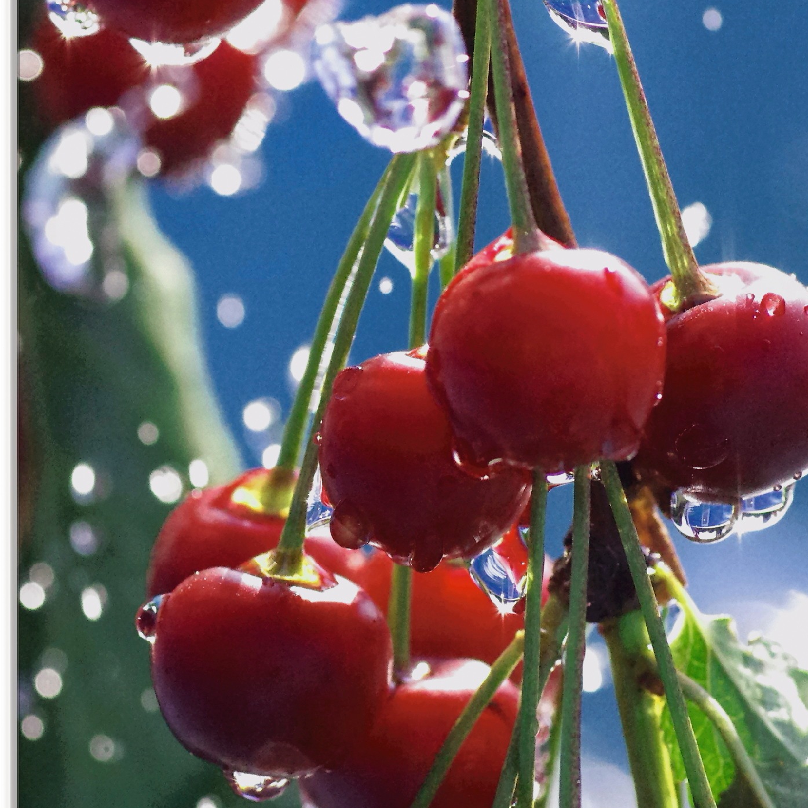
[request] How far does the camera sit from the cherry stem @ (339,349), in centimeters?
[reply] 18.9 cm
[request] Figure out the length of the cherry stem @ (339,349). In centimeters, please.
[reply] 3.9 cm
